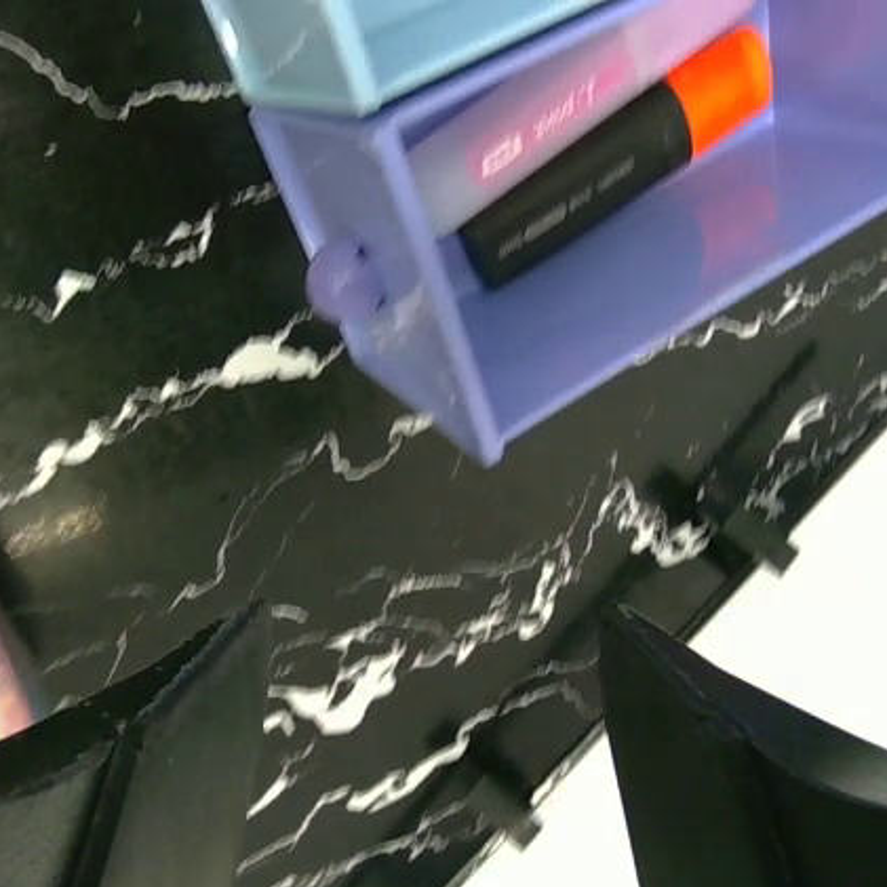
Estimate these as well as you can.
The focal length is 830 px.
the end blue bin at pixel x=879, y=83 side-to-side offset = Right 12.3 centimeters.
tool tip to the end blue bin at pixel x=879, y=83 along axis = 15.3 centimeters.
